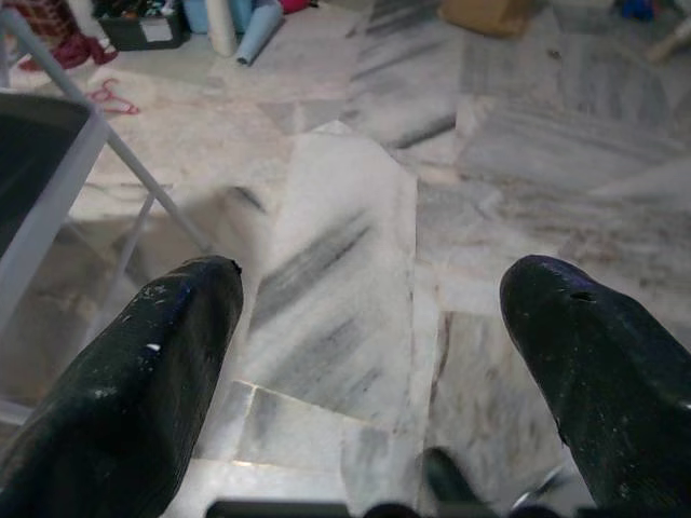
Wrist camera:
<question>Less than 1000 millimeters between the lens and point 381,373?</question>
<answer>Yes</answer>
<question>Distance between point 408,349 and point 342,288 please
In mm, please.</question>
<answer>180 millimeters</answer>
<question>Which is nearer to the camera, would you say: point 342,288 or point 488,112?</question>
<answer>Point 342,288</answer>
